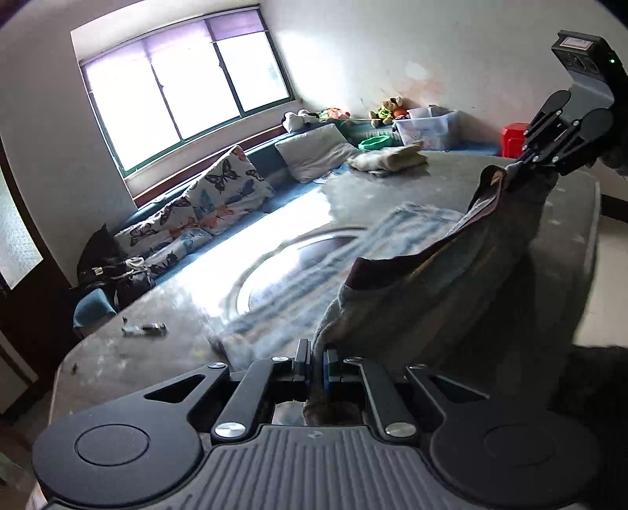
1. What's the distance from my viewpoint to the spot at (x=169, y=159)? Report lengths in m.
~2.529 m
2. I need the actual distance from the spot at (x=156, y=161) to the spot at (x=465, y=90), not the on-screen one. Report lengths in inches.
~113.3 in
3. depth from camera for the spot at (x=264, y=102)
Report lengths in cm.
~301.3 cm
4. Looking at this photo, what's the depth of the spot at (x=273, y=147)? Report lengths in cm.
~227.4 cm
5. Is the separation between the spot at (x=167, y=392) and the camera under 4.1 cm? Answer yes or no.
no
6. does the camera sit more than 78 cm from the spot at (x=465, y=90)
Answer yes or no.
yes
